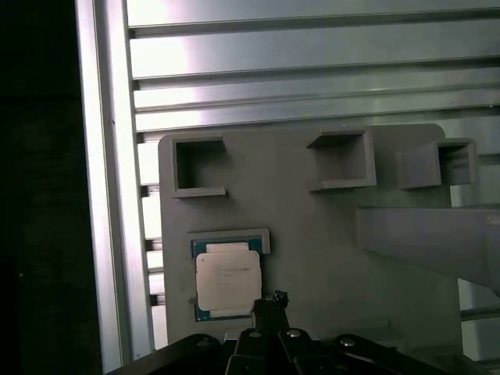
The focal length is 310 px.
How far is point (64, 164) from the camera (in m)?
1.036
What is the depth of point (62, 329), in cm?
101.4
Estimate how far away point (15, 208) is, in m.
1.023
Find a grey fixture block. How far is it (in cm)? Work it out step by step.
Position in the image: (445, 162)
Opposite edges: (436, 141), (439, 184)
Apparent span = √((439 - 436)² + (184 - 141)²) = 43 px
True span ≈ 2.8 cm
Depth = focal length · true span / apparent span = 310 · 2.8 / 43 = 20.2 cm
